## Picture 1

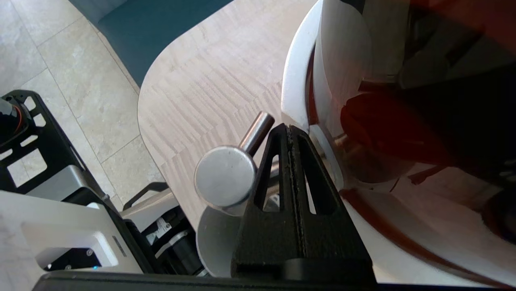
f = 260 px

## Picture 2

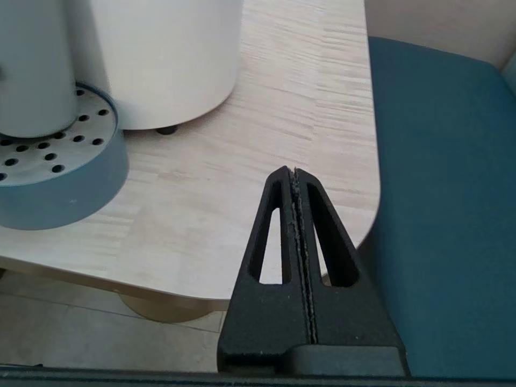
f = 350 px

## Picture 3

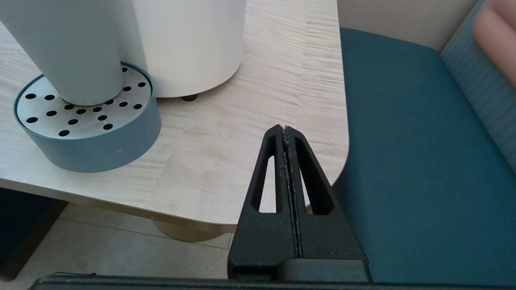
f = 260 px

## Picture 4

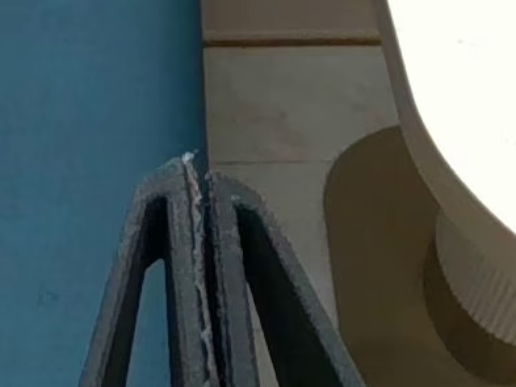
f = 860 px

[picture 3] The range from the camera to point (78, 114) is 237 mm.
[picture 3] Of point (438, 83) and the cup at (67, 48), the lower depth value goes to the cup at (67, 48).
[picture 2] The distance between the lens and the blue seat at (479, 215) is 711 mm.
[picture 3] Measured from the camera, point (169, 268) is 891 mm away.
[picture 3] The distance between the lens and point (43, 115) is 232 mm.
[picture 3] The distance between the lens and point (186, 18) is 250 mm.
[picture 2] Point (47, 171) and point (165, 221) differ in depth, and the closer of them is point (47, 171).
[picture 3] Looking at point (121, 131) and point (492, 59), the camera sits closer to point (121, 131).
